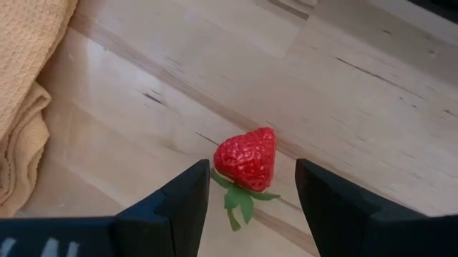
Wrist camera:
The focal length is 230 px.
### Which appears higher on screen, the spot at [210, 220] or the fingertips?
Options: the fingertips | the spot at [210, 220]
the fingertips

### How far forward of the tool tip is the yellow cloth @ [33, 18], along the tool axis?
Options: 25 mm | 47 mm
47 mm

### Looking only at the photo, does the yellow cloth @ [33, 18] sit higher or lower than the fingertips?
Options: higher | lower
higher

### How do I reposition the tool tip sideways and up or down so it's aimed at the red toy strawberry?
5 mm to the left, then 3 mm up

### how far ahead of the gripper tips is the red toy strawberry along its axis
5 mm

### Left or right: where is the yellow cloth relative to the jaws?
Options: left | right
left

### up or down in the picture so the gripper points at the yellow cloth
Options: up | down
up

